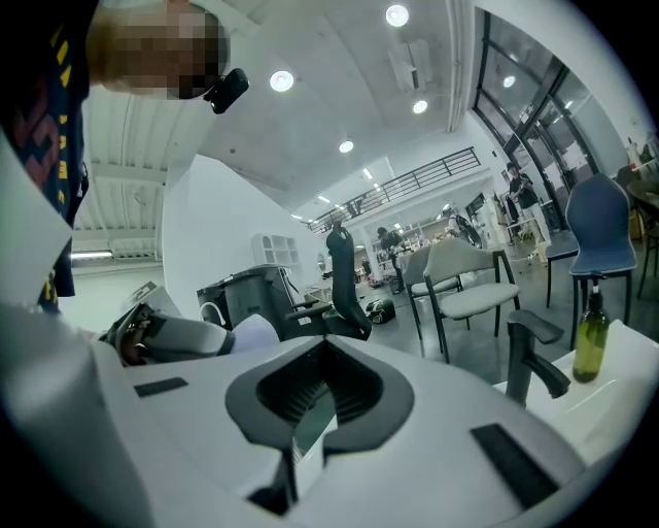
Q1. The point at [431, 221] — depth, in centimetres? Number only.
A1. 469.4

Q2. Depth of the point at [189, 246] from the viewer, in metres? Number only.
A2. 1.568

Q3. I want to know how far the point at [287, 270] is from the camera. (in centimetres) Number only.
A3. 166.2

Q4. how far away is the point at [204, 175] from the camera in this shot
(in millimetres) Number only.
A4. 2067

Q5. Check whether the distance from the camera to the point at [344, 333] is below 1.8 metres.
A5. Yes.

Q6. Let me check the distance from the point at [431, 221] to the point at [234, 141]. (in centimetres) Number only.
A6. 696.1

